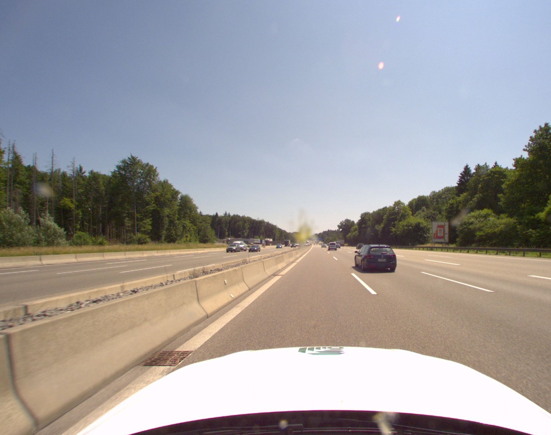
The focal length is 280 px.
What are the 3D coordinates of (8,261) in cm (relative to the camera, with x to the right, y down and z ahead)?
(-2051, 361, 2512)

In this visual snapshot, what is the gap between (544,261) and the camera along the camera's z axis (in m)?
16.5

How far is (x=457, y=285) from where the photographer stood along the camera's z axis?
864 cm

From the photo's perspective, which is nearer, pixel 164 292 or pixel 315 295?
pixel 164 292

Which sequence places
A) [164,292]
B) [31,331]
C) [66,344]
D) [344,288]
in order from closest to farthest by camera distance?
[31,331] → [66,344] → [164,292] → [344,288]

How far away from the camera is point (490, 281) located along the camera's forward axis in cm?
914

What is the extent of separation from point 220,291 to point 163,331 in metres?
2.92

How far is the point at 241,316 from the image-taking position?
19.5 ft

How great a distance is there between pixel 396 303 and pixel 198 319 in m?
4.53

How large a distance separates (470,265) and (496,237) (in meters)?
27.1

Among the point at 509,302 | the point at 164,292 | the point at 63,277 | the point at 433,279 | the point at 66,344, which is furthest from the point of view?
the point at 63,277

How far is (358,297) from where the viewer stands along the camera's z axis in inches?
291

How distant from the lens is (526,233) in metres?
28.4

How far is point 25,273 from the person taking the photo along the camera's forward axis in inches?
810

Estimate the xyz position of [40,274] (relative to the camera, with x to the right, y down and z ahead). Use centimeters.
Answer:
(-1375, 350, 1878)

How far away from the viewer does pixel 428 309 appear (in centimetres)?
568

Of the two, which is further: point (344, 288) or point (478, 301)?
point (344, 288)

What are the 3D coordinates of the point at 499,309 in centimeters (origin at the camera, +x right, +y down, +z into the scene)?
(494, 198, 531)

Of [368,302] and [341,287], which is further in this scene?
[341,287]

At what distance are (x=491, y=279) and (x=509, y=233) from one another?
104ft

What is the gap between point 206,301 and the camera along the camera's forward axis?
250 inches

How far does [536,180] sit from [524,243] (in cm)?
1120

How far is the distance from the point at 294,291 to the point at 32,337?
681cm
